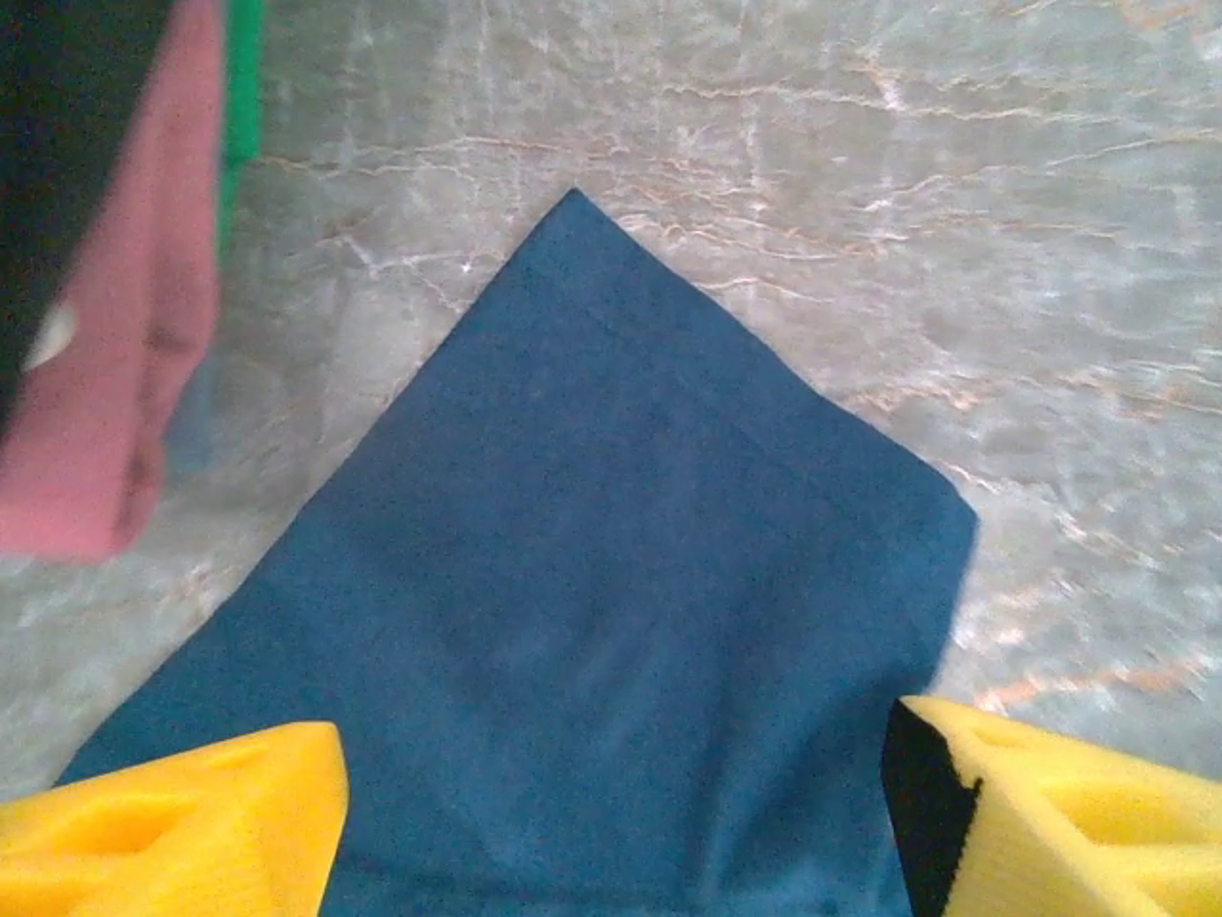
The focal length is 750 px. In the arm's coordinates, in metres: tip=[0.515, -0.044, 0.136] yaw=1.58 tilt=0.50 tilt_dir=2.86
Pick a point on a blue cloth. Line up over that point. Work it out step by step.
Blue cloth: pixel (613, 600)
Where the gripper would land: (550, 597)
Gap right in the image ≈ 0.018 m
Gap up in the image ≈ -0.001 m
Image right, in the arm's axes = (cos(yaw), sin(yaw)) = (cos(1.58), sin(1.58)) = (-0.009, 1.000)
Image up, in the arm's axes = (-sin(yaw), cos(yaw)) = (-1.000, -0.009)
Move = gap right × image right + gap up × image up = 0.018 × (-0.009, 1.000) + (-0.001) × (-1.000, -0.009) = (0.001, 0.018) m
Goal = tip + move = (0.515, -0.044) + (0.001, 0.018) = (0.516, -0.026) m
Distance to move = √(0.001² + 0.018²) = 0.018 m
Lined up before moving (within 0.02 m)? 0.018 < 0.02, so yes
